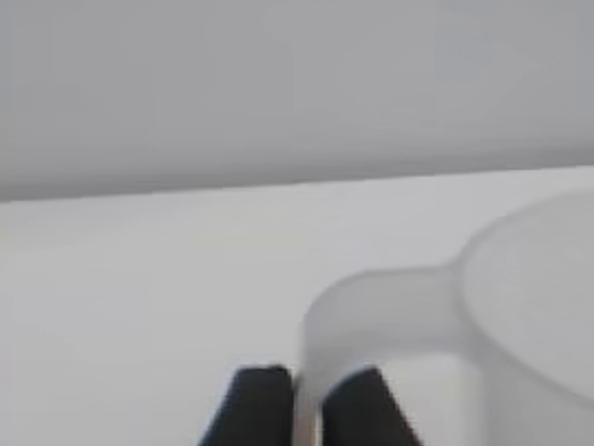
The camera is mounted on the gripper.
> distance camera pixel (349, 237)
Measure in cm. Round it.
The depth is 38 centimetres.
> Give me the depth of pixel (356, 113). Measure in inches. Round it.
It's 16 inches away.
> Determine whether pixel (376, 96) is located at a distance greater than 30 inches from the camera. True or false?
False.
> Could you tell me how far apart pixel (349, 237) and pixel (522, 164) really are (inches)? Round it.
Around 3 inches, point to point.
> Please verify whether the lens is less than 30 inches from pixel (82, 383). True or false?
True.
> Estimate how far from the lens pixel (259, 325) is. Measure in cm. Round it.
Depth: 34 centimetres.
